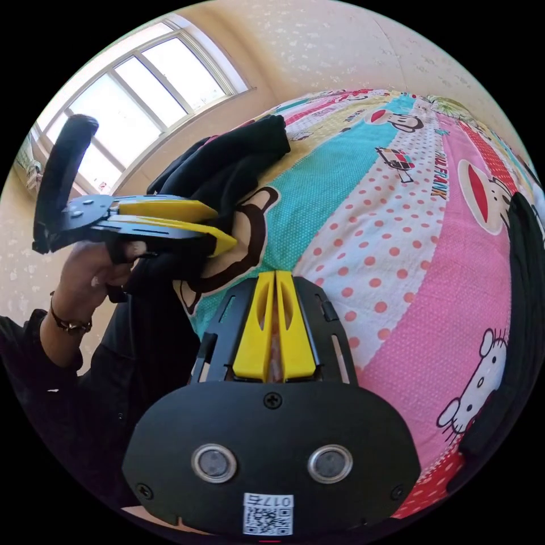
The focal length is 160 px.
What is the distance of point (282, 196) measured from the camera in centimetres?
20.1

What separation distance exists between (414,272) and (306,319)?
102 millimetres

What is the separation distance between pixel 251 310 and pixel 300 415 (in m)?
0.058

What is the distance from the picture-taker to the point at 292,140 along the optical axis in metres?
0.301

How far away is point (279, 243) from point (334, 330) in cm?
11.7

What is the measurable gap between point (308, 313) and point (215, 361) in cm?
5.3

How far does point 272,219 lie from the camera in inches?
7.31

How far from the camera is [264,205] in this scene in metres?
0.202

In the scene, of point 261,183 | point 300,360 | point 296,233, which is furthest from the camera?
point 261,183

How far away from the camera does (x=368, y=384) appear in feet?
0.276

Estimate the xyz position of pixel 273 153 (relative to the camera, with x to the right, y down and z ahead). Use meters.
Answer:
(-0.001, -0.234, 0.245)

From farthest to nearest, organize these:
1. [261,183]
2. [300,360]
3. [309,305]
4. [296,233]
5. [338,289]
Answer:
1. [261,183]
2. [296,233]
3. [338,289]
4. [309,305]
5. [300,360]

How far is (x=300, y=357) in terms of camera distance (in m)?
0.065

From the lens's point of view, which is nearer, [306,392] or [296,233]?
[306,392]

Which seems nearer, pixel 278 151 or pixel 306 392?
pixel 306 392

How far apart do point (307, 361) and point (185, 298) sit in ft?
0.666

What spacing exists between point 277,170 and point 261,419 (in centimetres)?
30.8

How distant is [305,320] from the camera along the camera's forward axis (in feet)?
0.266

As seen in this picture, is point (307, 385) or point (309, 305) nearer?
point (307, 385)

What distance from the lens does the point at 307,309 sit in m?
0.087

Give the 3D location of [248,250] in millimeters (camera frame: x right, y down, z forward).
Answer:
(-30, -34, 183)

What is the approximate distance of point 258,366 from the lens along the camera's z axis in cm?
6.1

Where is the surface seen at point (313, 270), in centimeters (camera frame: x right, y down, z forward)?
(3.7, -0.8, 14.3)
